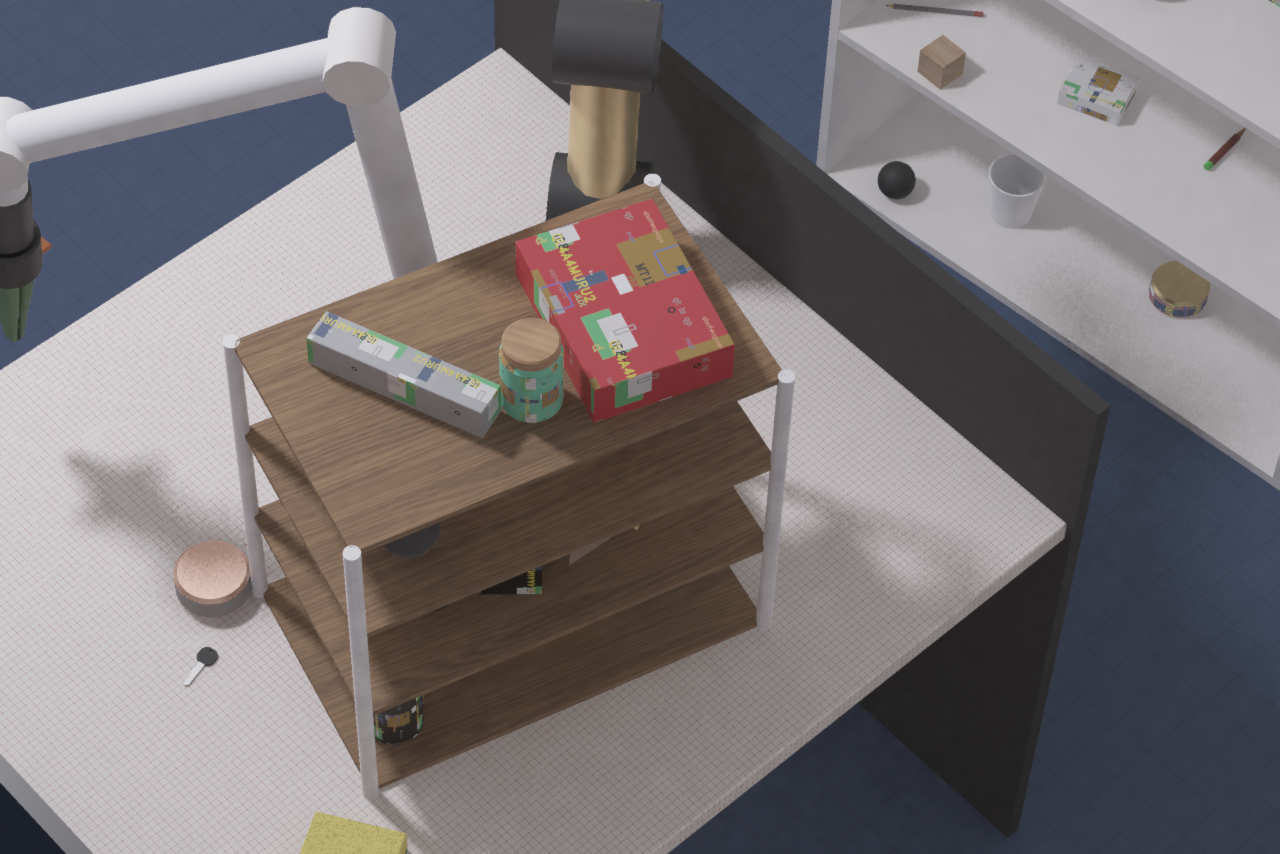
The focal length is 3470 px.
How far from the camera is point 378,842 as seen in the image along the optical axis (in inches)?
143.45

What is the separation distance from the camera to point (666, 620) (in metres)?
3.848

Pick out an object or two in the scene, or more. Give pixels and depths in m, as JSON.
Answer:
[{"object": "jar", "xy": [531, 370], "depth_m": 3.382}]

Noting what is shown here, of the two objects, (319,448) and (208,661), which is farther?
(208,661)

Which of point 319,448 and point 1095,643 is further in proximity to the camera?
point 1095,643

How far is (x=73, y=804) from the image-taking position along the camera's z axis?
12.142 feet

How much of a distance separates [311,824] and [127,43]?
1.981 metres

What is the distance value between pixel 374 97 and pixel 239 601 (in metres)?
0.662

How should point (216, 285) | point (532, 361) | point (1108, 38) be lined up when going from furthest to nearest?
point (1108, 38) → point (216, 285) → point (532, 361)

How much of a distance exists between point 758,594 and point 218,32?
187.6 cm

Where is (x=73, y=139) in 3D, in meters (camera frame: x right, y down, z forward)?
(-0.582, -0.296, 3.562)

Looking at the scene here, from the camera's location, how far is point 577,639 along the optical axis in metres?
3.831

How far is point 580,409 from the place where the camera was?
11.366 ft

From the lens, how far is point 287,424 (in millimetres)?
3445

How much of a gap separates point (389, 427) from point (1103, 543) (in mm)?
1618

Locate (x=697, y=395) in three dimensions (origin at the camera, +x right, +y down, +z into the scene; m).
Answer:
(0.058, -0.032, 3.478)

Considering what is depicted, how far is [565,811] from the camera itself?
3.709 m

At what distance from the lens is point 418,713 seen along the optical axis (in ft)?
12.200
